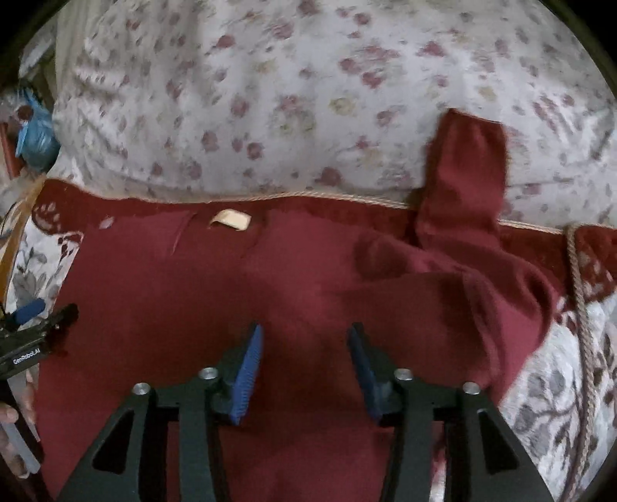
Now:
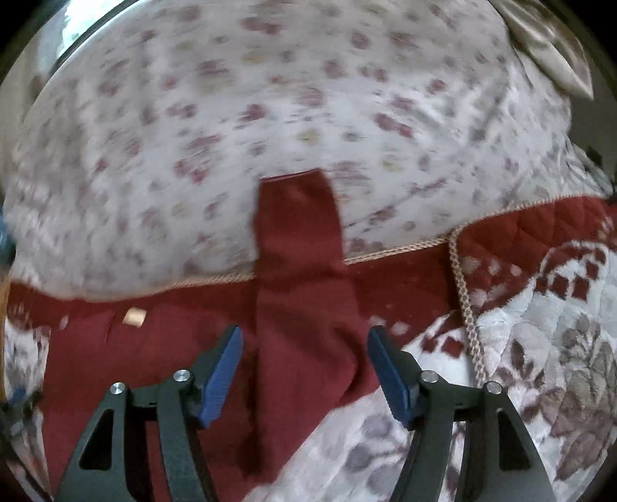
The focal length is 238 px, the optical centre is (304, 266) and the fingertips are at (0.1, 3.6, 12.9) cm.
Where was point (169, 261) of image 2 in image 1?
[302, 161]
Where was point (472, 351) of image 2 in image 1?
[583, 333]
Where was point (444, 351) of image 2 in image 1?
[567, 327]
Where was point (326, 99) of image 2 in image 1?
[497, 69]
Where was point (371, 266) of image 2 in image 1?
[515, 233]
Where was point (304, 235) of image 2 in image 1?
[478, 179]
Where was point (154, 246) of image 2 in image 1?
[288, 138]
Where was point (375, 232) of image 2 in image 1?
[522, 202]
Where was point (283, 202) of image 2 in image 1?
[466, 139]
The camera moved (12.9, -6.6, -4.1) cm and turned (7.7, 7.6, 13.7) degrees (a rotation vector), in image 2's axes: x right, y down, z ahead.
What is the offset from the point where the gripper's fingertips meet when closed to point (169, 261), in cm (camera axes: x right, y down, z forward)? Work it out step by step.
Match in image 1: (302, 161)
Lens distortion: too large to triangulate
Depth ≈ 29.4 cm
Right of the camera ≈ -18.9 cm
Down from the camera ≈ -0.6 cm
Offset = (right, down, depth) − fingertips = (-18.9, -0.6, 29.4) − (0.1, 3.6, 12.9) = (-19.0, -4.2, 16.5) cm
Would closing now pinch that exact spot? no
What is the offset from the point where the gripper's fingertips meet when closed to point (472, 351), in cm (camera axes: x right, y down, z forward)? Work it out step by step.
Match in image 1: (583, 333)
Lens distortion: too large to triangulate
Depth ≈ 17.6 cm
Right of the camera ≈ 16.2 cm
Down from the camera ≈ 8.2 cm
Offset = (right, down, depth) − fingertips = (16.2, 8.2, 17.6) − (0.1, 3.6, 12.9) = (16.1, 4.6, 4.7) cm
Would closing now pinch that exact spot? no
